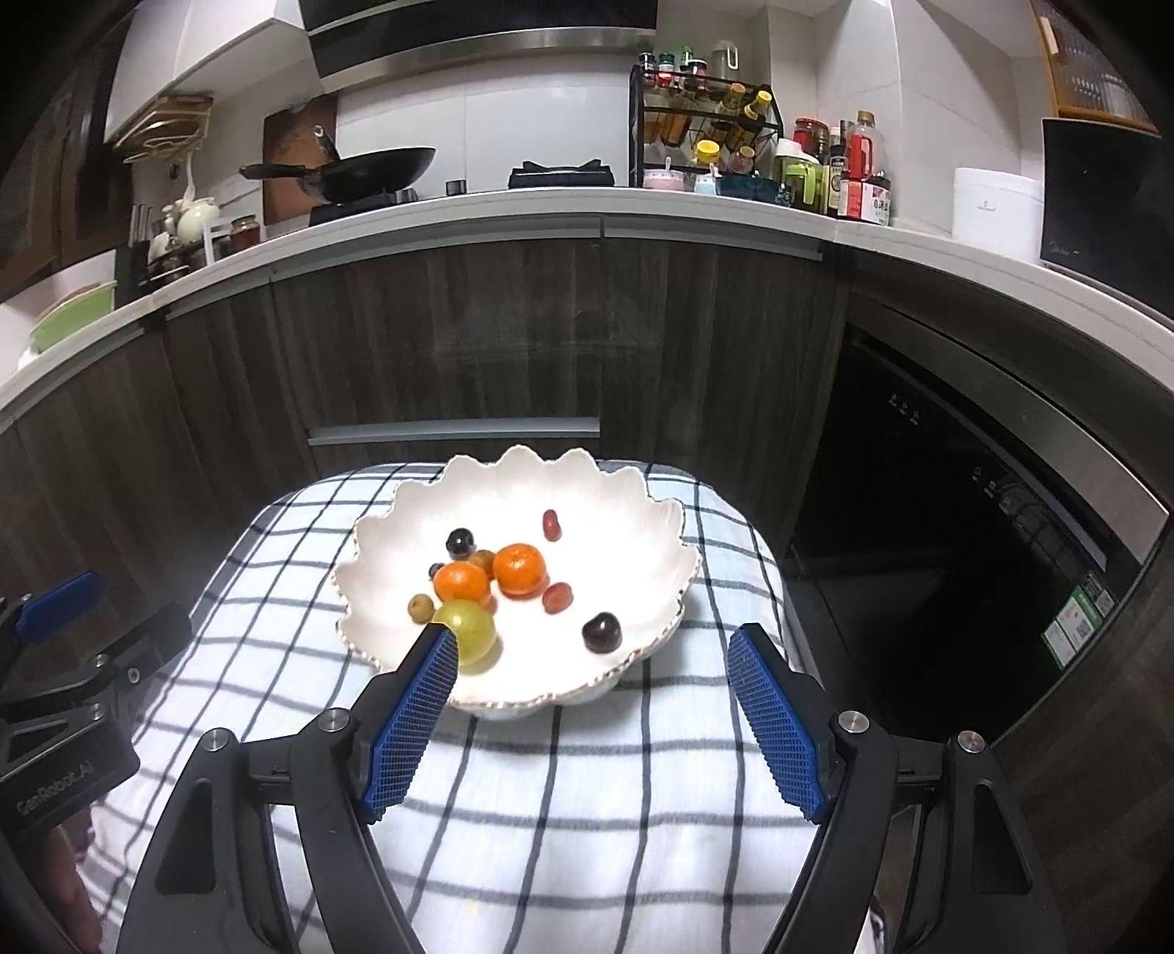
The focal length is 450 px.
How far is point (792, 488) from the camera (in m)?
0.851
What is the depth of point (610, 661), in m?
0.314
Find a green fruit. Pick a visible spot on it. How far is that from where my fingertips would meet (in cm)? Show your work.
Where the fingertips would meet: at (596, 629), depth ≈ 12.9 cm
Green fruit: at (475, 630), depth ≈ 30.0 cm
Ahead = object depth - fingertip depth = 30.0 - 12.9 = 17.1 cm
Right of the fingertips ≈ -8.3 cm
Down from the fingertips ≈ 5.1 cm
Total distance = √(ahead² + right² + down²) = √(17.1² + (-8.3)² + 5.1²) = 19.7 cm
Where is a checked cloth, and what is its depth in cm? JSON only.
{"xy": [629, 823], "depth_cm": 22.3}
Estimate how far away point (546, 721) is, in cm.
28.7
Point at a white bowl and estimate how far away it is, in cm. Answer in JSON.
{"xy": [621, 555], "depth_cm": 40.1}
